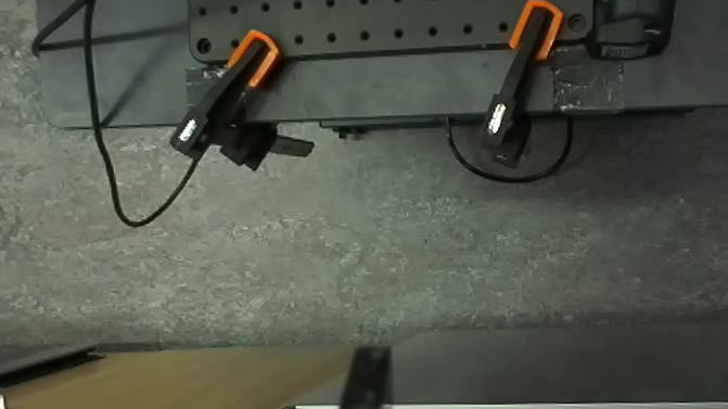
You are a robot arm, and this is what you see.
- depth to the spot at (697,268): 129.8 cm
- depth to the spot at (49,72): 65.7 cm
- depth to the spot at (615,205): 134.1 cm
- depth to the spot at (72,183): 167.2 cm
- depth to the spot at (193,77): 62.9 cm
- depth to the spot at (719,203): 128.9 cm
